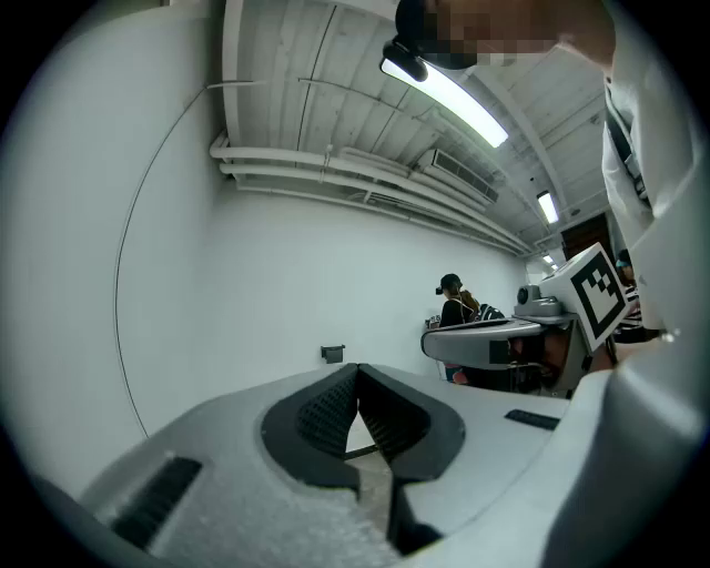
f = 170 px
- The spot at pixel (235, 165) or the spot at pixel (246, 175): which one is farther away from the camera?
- The spot at pixel (246, 175)
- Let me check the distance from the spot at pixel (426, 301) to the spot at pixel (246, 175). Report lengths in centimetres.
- 236 centimetres
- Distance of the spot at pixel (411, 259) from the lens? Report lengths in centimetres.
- 186 centimetres
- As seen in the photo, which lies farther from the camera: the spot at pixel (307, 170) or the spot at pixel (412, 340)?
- The spot at pixel (412, 340)
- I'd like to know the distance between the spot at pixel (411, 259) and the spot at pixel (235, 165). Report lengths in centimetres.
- 197 centimetres
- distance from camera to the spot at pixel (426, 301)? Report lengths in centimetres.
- 178 centimetres
